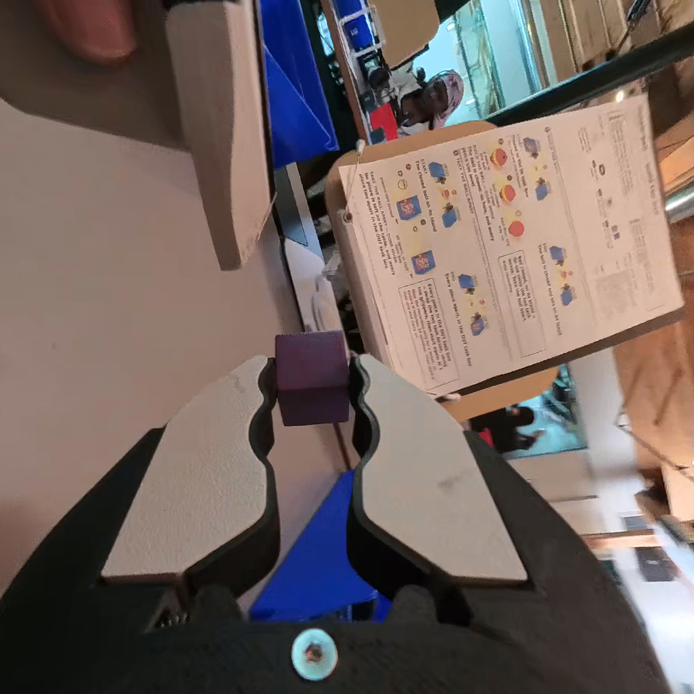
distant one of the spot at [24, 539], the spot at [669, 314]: The spot at [669, 314].
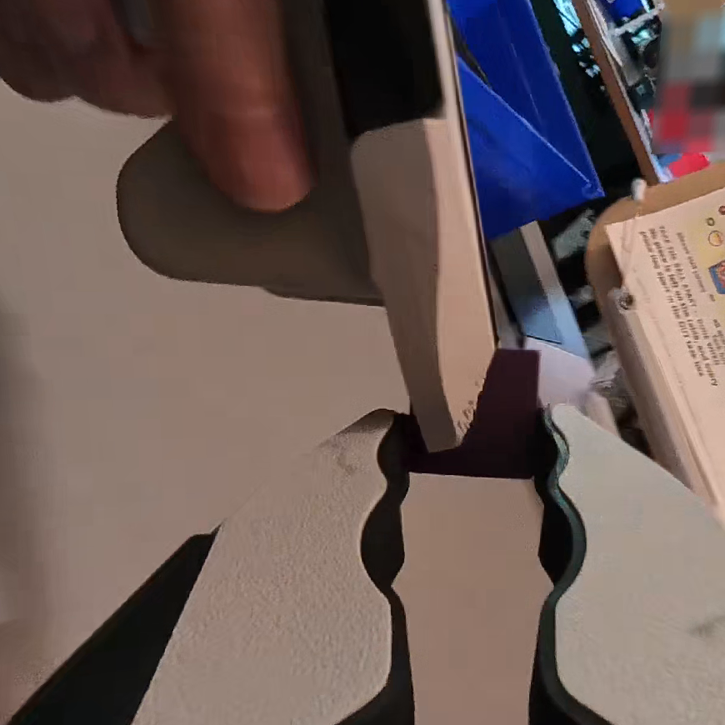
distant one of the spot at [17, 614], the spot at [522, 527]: The spot at [522, 527].
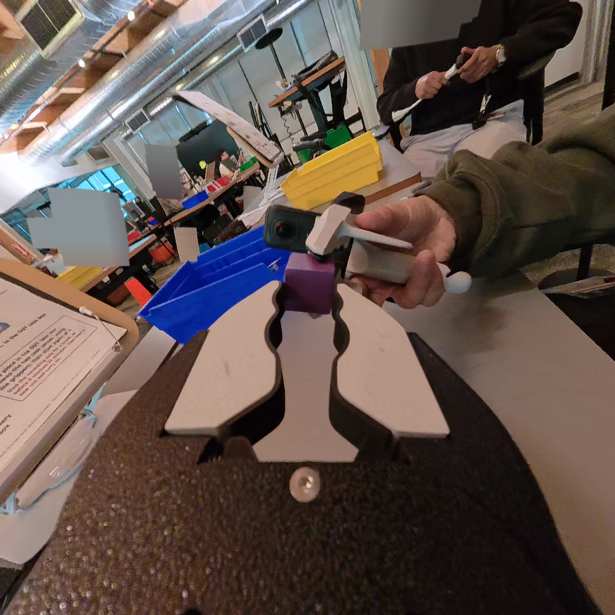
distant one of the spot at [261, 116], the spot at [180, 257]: The spot at [180, 257].
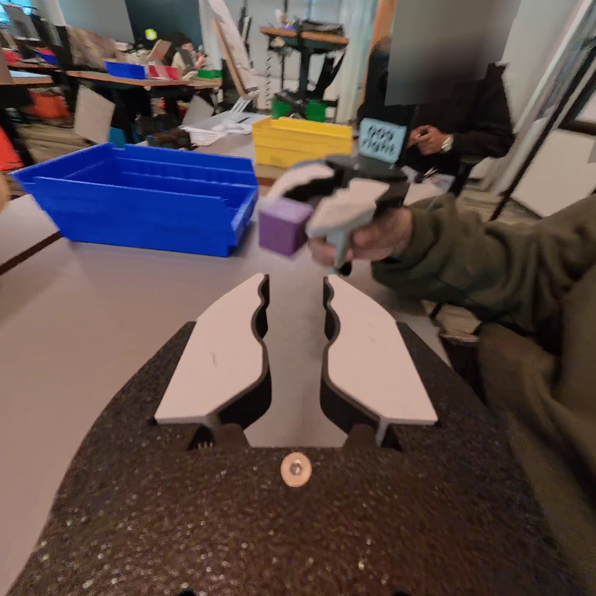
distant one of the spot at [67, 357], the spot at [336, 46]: The spot at [336, 46].
